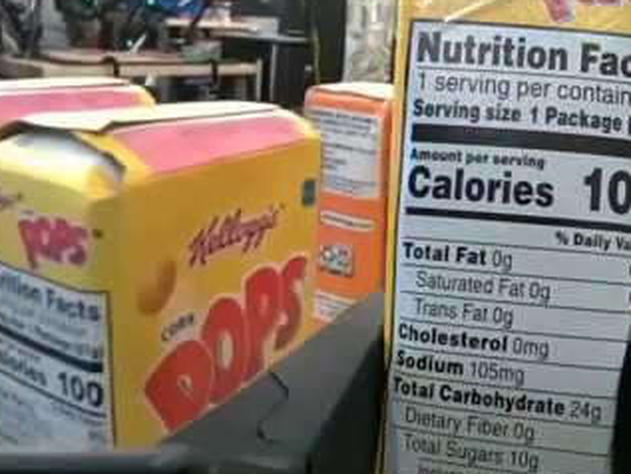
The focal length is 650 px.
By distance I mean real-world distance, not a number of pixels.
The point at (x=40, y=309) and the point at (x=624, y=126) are 11.0 cm apart.
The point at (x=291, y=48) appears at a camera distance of 485.6 cm.
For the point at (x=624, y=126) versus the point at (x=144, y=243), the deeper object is the point at (x=144, y=243).
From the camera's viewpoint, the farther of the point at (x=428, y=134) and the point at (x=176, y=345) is the point at (x=176, y=345).
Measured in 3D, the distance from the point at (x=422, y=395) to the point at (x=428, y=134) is 3.5 cm.
